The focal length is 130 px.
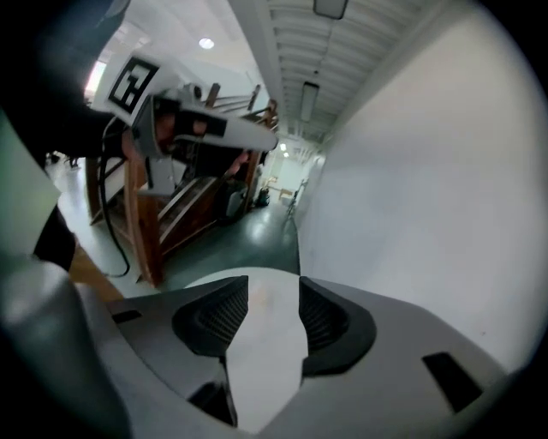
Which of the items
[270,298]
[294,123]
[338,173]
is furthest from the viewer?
[294,123]

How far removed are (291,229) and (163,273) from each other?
2356 mm

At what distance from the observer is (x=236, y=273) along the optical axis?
0.346 metres

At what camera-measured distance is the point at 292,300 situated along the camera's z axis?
31.7 centimetres

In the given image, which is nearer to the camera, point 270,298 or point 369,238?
point 270,298

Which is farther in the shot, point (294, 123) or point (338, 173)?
point (294, 123)

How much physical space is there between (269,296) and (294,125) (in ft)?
12.979

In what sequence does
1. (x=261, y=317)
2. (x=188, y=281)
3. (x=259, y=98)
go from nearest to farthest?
(x=261, y=317), (x=188, y=281), (x=259, y=98)

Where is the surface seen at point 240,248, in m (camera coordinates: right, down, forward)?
(-0.457, 0.410, 1.641)

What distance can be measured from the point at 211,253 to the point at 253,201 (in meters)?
1.904

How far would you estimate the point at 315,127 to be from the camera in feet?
8.150

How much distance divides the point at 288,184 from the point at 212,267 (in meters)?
3.606

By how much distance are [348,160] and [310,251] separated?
1.040 meters

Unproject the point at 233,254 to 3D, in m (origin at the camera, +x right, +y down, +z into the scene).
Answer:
(-0.504, 0.450, 1.492)

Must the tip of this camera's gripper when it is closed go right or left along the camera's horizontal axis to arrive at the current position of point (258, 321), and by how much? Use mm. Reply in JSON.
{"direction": "left", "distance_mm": 30}

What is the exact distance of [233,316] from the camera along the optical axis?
0.077m

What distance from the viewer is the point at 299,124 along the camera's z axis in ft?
9.737

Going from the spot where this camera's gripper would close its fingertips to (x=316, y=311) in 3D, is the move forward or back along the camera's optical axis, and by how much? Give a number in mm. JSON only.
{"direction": "back", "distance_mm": 35}

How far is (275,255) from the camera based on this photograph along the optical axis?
175.5 centimetres

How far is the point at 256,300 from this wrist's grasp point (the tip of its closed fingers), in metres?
0.240

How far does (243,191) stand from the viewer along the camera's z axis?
2045mm

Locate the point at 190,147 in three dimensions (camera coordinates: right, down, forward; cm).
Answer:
(-9.4, -7.7, 11.9)

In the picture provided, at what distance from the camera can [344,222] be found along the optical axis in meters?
0.874

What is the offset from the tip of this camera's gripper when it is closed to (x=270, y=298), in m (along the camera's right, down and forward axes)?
(-0.006, 0.159, 0.197)

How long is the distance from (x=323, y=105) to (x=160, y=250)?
307.5cm

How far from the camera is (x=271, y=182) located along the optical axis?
4255mm
